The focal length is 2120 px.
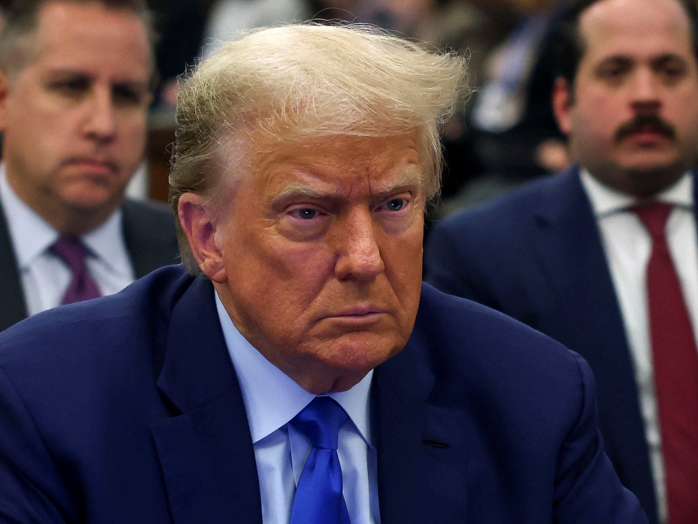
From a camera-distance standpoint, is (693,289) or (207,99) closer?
(207,99)

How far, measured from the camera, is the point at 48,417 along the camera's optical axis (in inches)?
123

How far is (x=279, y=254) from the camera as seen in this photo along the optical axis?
316 centimetres

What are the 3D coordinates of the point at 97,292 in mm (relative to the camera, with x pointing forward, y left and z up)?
(5368, 635, -77)

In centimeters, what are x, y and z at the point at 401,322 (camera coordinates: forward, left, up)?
(324, -8, -9)

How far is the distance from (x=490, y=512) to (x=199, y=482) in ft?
1.69

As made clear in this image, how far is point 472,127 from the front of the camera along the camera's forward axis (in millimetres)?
10917

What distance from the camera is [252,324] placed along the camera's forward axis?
11.0 feet

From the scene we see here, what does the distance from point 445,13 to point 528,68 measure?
262 cm

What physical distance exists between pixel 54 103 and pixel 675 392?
1698mm

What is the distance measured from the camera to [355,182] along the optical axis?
3082 mm

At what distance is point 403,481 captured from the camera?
3.37 m

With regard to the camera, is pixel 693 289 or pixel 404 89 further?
pixel 693 289

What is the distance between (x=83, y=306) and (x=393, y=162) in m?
0.64

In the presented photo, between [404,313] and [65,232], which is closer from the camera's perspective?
[404,313]

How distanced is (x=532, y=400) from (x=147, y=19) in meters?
2.63

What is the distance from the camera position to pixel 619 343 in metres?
5.08

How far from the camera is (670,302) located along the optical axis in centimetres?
523

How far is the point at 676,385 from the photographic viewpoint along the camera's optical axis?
5.09 metres

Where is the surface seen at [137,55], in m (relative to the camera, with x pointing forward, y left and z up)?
(5.57, 0.55, 0.54)

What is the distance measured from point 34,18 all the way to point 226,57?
2.37 meters
